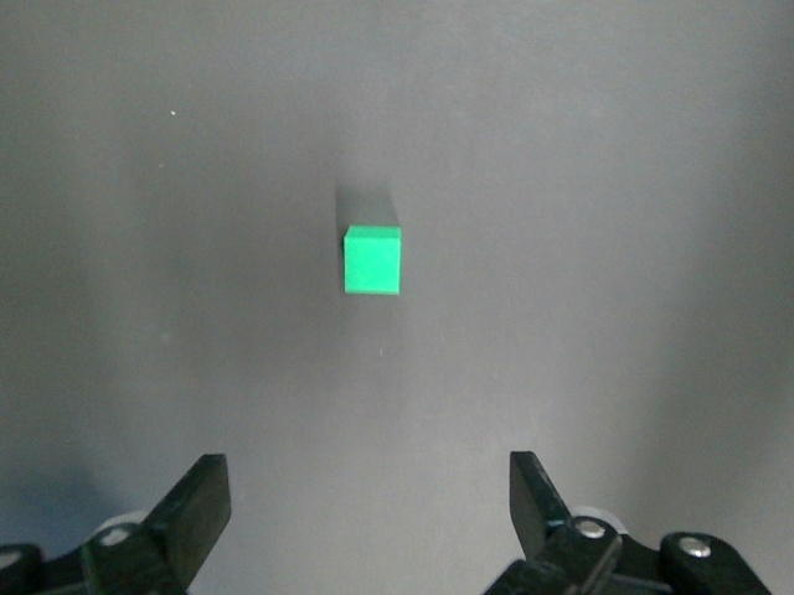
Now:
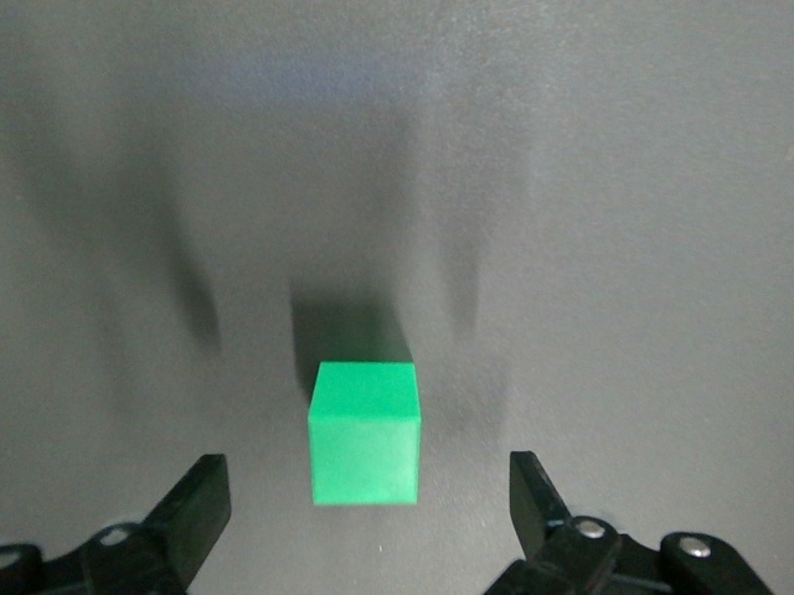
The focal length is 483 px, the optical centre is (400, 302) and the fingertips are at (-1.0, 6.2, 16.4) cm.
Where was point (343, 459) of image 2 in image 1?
[361, 262]
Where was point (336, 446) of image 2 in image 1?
[357, 254]
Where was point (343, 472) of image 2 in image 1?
[360, 270]
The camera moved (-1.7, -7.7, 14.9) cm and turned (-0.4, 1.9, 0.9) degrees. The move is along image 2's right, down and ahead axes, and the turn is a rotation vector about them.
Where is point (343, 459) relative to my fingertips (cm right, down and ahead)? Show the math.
Match in image 1: (361, 262)
Lens distortion: small
Corrected for the turn = (361, 262) rotated by (0.4, -1.9, -0.9) degrees = (344, 259)
Shift in y = 259 − 459 = -200 px
Pixels from centre = 259 − 302 = -43 px
Depth = (focal length × move down − pixels from centre × move ahead) / shift = (483 × (-7.7) − (-43) × 14.9) / (-200) = (-3719.1 − (-640.7)) / (-200) = -3078.4 / (-200) = 15.4 cm
Right of the camera = (x − centre x) × depth / focal length = (343 − 400) × 15.4 / 483 = -1.8 cm
Down from the camera = (y − centre y) × depth / focal length = (459 − 302) × 15.4 / 483 = 5.0 cm
Offset = (right, down, depth) − fingertips = (-1.8, 5.0, 15.4) − (-1.0, 6.2, 16.4) = (-0.8, -1.2, -1.0) cm
Between the fingers? maybe
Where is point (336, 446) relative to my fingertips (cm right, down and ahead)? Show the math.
Match in image 1: (357, 254)
Lens distortion: small
Corrected for the turn = (357, 254) rotated by (0.4, -1.9, -0.9) degrees = (340, 251)
Shift in y = 251 − 446 = -195 px
Pixels from centre = 251 − 302 = -51 px
Depth = (focal length × move down − pixels from centre × move ahead) / shift = (483 × (-7.7) − (-51) × 14.9) / (-195) = (-3719.1 − (-759.9)) / (-195) = -2959.2 / (-195) = 15.2 cm
Right of the camera = (x − centre x) × depth / focal length = (336 − 400) × 15.2 / 483 = -2.0 cm
Down from the camera = (y − centre y) × depth / focal length = (446 − 302) × 15.2 / 483 = 4.5 cm
Offset = (right, down, depth) − fingertips = (-2.0, 4.5, 15.2) − (-1.0, 6.2, 16.4) = (-1.0, -1.7, -1.2) cm
Between the fingers? maybe
